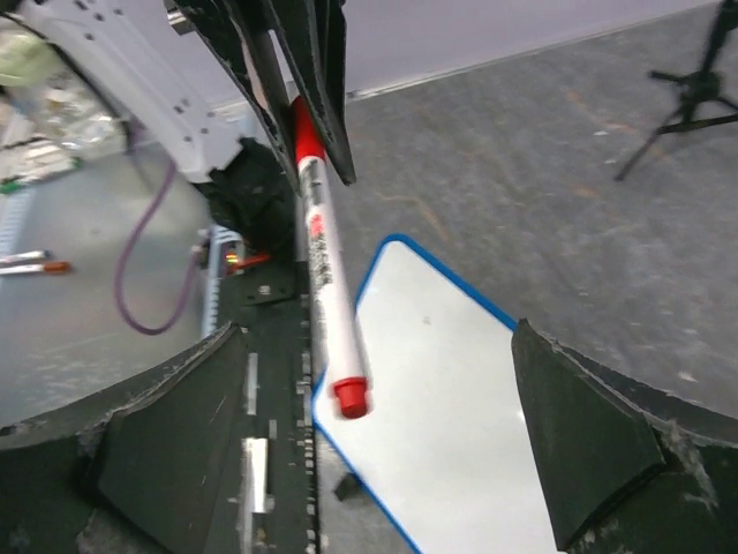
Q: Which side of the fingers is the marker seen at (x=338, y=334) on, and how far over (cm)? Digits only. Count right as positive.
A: -1.1
